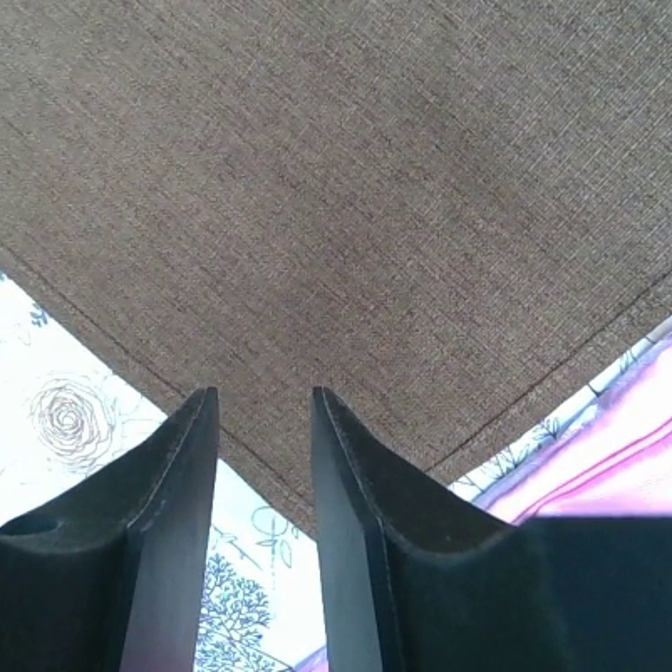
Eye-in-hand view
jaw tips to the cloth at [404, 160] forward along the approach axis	7.4cm.
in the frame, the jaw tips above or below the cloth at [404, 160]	Below.
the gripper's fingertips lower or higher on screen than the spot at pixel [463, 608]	Higher.
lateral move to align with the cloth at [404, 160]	4.0cm right.
